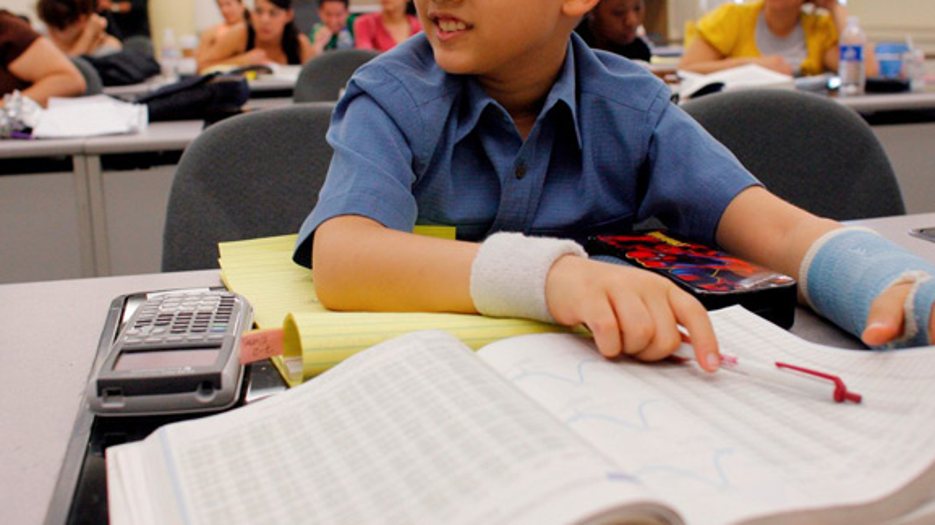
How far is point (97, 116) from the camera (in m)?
2.330
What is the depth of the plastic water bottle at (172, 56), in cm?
493.4
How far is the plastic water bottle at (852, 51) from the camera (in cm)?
282.2
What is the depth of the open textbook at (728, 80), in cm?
257.6
